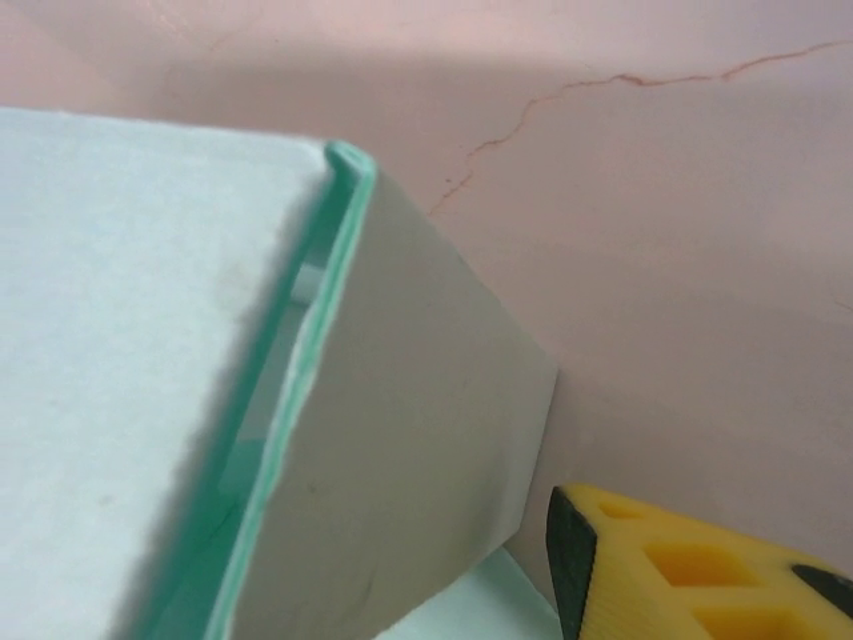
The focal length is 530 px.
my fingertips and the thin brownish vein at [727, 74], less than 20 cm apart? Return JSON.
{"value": true}
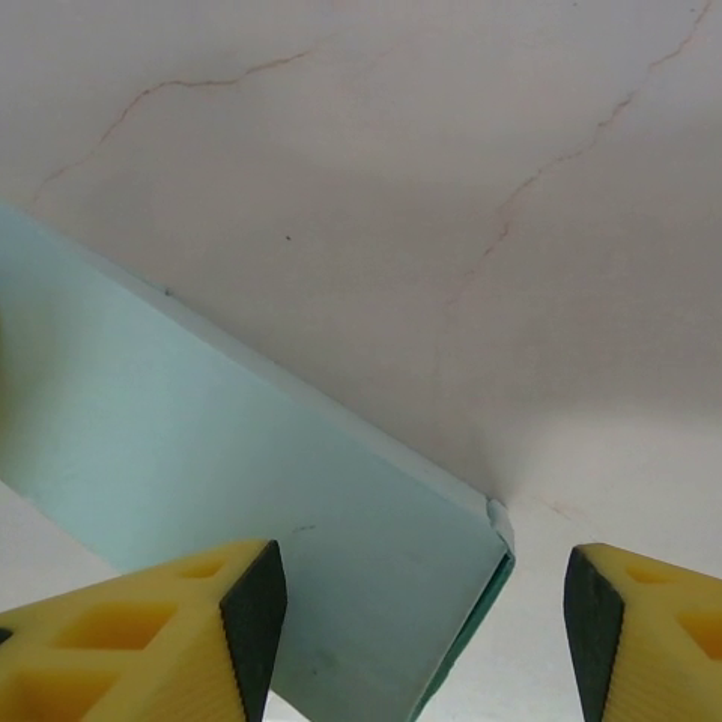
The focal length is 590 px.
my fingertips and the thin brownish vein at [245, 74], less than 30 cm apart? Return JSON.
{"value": true}
